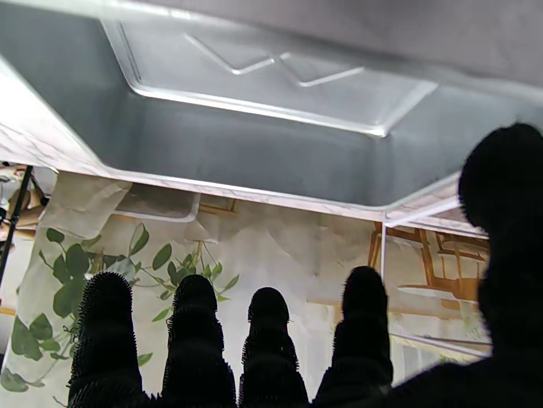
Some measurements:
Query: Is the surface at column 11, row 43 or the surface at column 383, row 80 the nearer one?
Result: the surface at column 11, row 43
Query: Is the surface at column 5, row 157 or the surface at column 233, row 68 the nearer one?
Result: the surface at column 233, row 68
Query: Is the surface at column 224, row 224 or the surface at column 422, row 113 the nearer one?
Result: the surface at column 422, row 113
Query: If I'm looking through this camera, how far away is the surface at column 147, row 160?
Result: 23.5 cm
